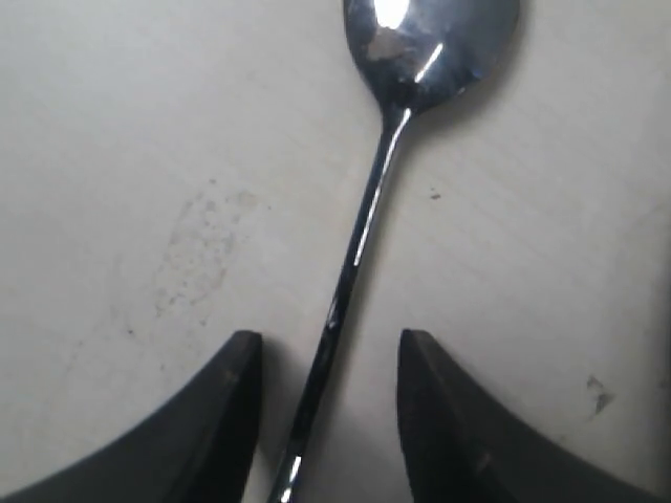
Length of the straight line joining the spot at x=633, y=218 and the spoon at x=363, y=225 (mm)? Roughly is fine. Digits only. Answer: 63
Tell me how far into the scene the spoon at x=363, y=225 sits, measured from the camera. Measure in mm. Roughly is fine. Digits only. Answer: 121
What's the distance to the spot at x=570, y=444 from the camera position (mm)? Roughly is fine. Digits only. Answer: 124
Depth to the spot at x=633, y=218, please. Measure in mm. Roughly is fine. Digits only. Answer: 121
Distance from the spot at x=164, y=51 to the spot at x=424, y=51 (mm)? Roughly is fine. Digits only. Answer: 60
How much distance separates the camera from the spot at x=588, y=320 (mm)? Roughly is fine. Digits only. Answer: 123
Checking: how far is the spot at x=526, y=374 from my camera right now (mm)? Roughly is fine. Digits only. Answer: 124
